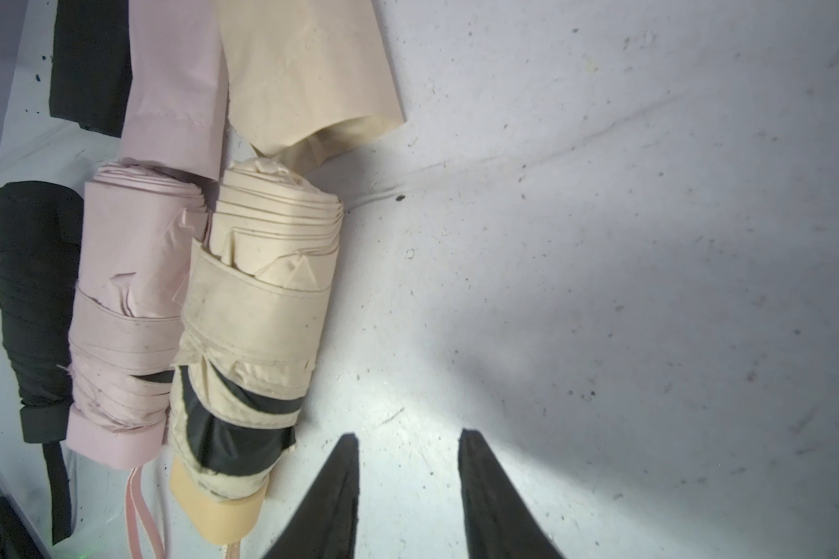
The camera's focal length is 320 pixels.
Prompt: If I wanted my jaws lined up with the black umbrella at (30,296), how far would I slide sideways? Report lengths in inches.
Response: 9.8 in to the left

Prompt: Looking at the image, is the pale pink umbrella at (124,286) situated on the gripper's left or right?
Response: Left

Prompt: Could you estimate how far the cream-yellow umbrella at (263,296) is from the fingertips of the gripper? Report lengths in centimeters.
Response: Around 7.4 cm

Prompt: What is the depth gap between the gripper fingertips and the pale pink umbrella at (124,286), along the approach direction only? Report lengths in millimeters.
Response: Around 77 mm

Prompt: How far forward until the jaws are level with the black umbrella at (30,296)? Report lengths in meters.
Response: Around 0.115 m

